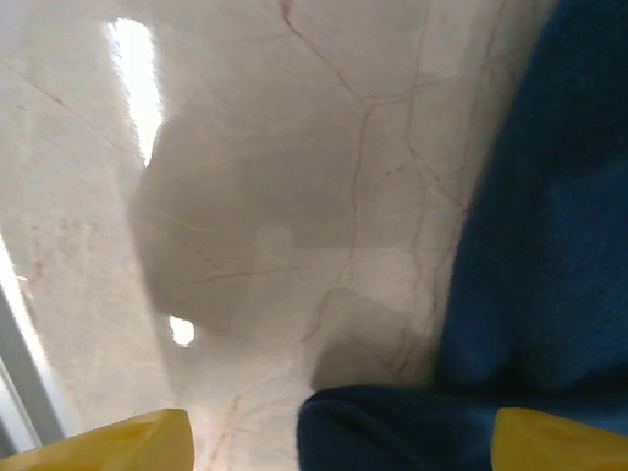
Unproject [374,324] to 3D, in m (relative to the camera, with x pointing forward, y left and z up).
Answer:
(0.100, -0.013, -0.019)

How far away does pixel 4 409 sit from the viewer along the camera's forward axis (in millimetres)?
112

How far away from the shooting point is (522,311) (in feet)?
0.288

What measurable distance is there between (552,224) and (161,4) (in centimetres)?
7.1

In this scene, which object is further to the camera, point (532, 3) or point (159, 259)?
point (159, 259)

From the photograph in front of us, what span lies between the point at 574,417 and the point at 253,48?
91 millimetres

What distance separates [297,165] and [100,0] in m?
0.038

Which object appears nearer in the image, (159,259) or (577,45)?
(577,45)

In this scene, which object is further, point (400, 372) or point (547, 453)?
point (400, 372)

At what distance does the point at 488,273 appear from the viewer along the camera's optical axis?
88 millimetres

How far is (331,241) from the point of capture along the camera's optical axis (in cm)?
9.1

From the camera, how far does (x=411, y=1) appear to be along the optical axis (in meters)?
0.071

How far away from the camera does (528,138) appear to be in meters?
0.076

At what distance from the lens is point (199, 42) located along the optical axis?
7.5 cm

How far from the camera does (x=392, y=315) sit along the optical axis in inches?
3.89

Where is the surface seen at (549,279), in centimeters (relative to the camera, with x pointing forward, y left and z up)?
(8.3, -4.2, -0.8)

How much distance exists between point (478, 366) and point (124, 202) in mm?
76

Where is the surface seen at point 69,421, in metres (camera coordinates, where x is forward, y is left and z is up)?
(0.117, 0.059, -0.045)

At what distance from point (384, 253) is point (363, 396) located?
0.116 feet

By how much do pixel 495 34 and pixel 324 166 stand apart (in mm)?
34

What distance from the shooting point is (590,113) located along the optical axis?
0.071 metres
